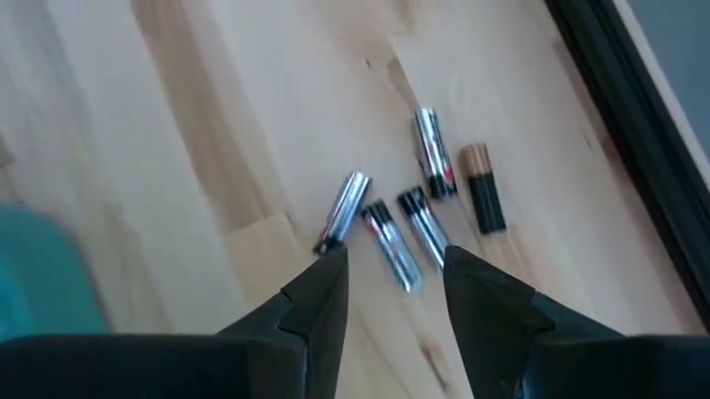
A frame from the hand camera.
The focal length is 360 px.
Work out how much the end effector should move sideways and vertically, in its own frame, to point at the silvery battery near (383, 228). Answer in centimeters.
right: 0.3, down: 2.3
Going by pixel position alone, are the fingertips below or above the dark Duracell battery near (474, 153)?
below
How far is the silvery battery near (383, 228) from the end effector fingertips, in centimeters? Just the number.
7.9
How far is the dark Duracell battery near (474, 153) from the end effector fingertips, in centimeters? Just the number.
11.0
